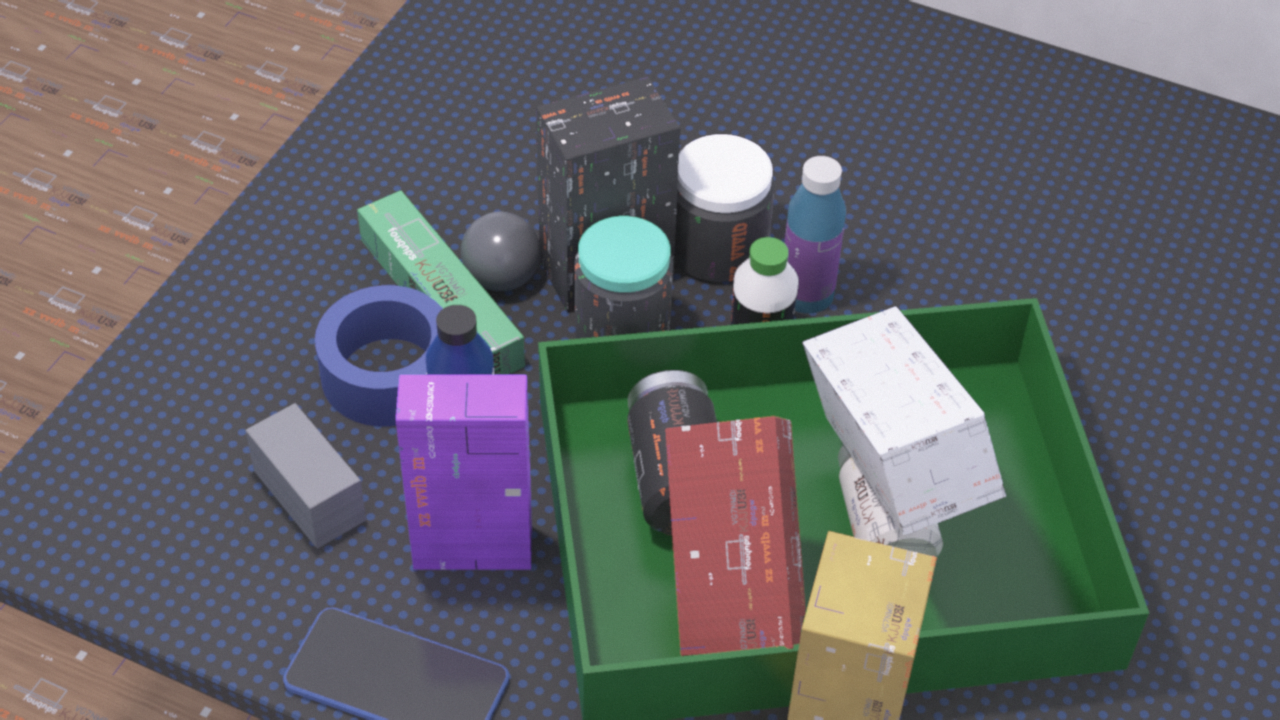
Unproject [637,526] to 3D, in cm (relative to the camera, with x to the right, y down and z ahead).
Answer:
(-0.2, 12.8, 151.5)

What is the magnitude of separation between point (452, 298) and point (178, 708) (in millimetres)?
790

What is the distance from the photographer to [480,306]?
161.0cm

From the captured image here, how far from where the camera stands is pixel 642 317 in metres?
1.569

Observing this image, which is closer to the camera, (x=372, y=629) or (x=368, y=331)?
(x=372, y=629)

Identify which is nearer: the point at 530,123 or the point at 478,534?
the point at 478,534

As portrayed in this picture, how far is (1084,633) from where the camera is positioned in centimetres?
139.7

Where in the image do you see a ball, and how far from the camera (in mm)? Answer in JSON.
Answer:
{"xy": [500, 251], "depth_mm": 1624}

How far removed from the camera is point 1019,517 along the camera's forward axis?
1.528 metres

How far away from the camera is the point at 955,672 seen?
4.640 feet

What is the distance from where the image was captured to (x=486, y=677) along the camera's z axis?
1.420 meters

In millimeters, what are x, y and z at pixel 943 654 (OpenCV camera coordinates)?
(214, 208, 1393)

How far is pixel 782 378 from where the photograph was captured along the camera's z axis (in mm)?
1605

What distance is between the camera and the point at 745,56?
1874 mm

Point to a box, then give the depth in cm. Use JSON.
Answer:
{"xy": [603, 170], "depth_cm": 154.8}

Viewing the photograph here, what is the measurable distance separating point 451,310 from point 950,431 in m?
0.383

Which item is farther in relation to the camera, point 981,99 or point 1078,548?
point 981,99

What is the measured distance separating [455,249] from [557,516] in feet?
1.038

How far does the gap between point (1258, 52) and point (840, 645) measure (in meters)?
0.869
